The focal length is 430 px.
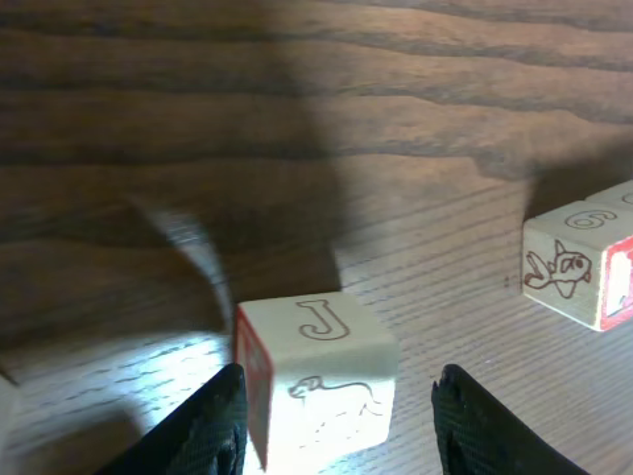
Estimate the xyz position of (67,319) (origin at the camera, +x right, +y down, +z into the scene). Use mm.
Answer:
(-53, 18, 94)

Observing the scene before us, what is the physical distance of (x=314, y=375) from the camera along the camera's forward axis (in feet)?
0.288

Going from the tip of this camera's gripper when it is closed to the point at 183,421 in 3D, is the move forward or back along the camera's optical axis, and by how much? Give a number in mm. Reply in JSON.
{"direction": "back", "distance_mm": 24}

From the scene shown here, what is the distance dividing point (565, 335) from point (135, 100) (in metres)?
0.176

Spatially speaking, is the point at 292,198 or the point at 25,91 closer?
the point at 25,91

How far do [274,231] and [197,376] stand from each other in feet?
0.138

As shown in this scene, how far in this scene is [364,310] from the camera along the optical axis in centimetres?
10.6

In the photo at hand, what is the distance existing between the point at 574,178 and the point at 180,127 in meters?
0.132

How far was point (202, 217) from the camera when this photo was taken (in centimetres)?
10.0

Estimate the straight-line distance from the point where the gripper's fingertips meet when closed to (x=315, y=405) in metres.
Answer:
0.007

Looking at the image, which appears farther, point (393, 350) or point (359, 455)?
point (359, 455)

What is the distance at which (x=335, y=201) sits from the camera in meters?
0.112

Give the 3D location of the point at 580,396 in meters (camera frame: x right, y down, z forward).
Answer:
(0.122, 0.073, 0.190)

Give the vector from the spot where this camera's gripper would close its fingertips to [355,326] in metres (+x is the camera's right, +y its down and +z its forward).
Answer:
(0.005, -0.013, 0.003)

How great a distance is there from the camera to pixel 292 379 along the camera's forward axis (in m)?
0.086

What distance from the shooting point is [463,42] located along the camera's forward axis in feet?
0.374

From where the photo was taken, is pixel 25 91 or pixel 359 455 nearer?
pixel 25 91

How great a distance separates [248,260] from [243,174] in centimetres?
2.1

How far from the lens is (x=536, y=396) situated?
175 mm

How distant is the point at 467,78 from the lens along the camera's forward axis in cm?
11.8

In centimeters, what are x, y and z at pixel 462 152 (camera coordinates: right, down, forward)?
(4.3, -2.5, 12.4)

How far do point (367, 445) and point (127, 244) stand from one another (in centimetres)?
7.1

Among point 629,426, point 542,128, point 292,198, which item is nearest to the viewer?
point 292,198

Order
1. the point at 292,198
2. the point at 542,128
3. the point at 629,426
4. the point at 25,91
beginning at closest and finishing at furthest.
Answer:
the point at 25,91 < the point at 292,198 < the point at 542,128 < the point at 629,426

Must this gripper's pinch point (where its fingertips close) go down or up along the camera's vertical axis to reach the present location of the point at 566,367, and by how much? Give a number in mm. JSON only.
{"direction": "down", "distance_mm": 22}

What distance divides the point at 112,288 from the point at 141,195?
2.2cm

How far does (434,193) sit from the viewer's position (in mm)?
124
